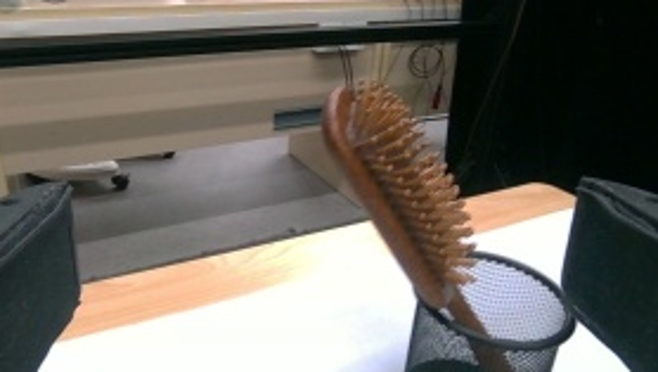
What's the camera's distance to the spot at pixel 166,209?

178.3 cm.

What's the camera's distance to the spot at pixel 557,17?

148.9 cm.

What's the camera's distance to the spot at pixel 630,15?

140.6 cm.

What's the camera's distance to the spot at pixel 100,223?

165.9 cm.

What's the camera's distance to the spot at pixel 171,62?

134.8 cm.

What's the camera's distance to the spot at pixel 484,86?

154.8 cm.

